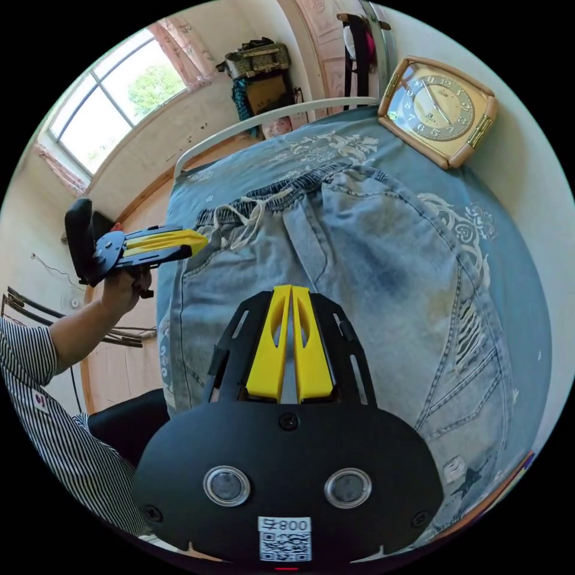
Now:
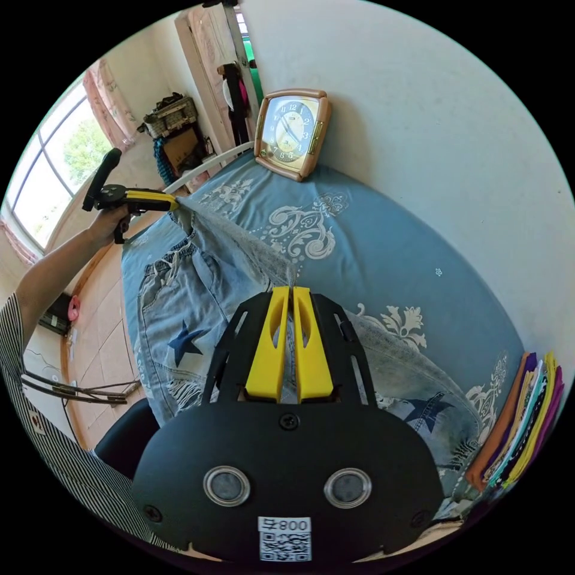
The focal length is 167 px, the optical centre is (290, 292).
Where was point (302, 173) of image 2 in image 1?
[452, 161]
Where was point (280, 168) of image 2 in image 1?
[417, 142]
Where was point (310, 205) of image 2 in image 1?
[462, 210]
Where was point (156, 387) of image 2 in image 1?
[182, 400]
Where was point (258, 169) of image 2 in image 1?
[382, 131]
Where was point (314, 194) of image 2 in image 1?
[465, 197]
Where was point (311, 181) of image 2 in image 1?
[458, 176]
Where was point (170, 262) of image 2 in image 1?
[244, 214]
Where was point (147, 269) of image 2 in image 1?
[202, 216]
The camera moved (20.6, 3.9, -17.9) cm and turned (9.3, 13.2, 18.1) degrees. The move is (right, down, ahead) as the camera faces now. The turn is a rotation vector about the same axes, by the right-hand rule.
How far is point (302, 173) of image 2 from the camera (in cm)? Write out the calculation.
Match in image 1: (452, 161)
Lens distortion: too large to triangulate
Estimated depth ≈ 56.5 cm
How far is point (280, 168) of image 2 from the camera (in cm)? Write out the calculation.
Match in image 1: (417, 142)
Lens distortion: too large to triangulate
Estimated depth ≈ 64.1 cm
